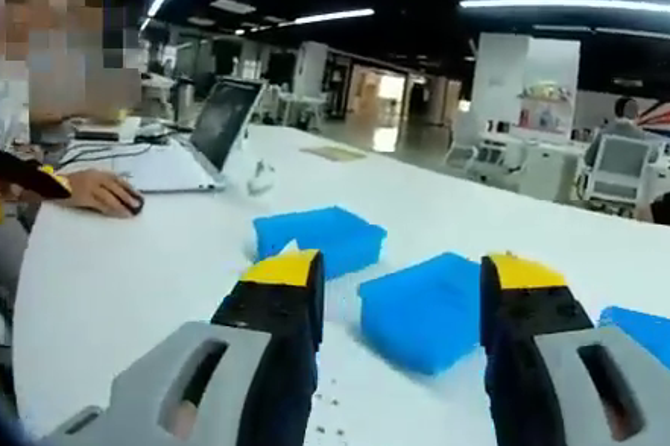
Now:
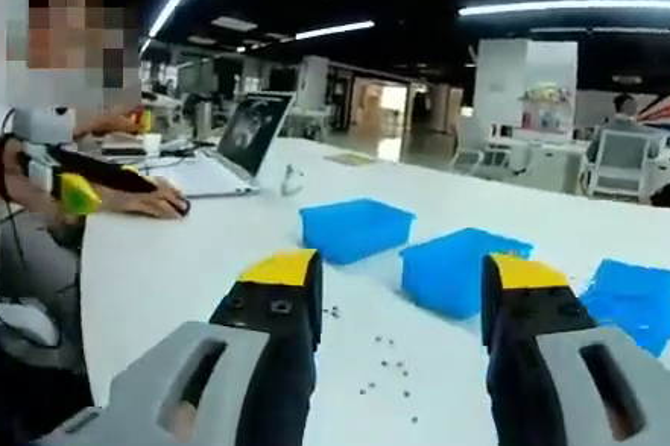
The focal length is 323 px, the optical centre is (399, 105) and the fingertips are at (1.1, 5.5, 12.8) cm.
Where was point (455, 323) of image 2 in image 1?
[419, 377]
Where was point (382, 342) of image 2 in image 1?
[337, 384]
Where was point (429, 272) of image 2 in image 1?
[394, 311]
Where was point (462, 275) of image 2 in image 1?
[435, 312]
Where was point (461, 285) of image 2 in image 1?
[432, 326]
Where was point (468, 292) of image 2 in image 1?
[439, 336]
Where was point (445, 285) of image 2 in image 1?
[414, 328]
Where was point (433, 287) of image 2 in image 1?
[399, 331]
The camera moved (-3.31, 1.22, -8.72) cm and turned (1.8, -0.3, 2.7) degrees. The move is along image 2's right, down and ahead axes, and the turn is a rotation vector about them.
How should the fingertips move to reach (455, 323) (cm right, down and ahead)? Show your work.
In image 1: (419, 377)
Lens distortion: too large to triangulate
Depth by eye: about 29.2 cm
Right of the camera: about 6.1 cm
Down from the camera: about 24.2 cm
From the fingertips = (right, down, depth) - fingertips = (6.1, 24.2, 29.2) - (1.1, 5.5, 12.8) = (5.0, 18.7, 16.4) cm
Would closing now pinch that exact spot? no
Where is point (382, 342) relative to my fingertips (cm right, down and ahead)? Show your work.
In image 1: (337, 384)
Lens distortion: too large to triangulate
Depth by eye: about 25.4 cm
Right of the camera: about -1.7 cm
Down from the camera: about 23.4 cm
From the fingertips = (right, down, depth) - fingertips = (-1.7, 23.4, 25.4) - (1.1, 5.5, 12.8) = (-2.8, 17.9, 12.6) cm
Would closing now pinch that exact spot? no
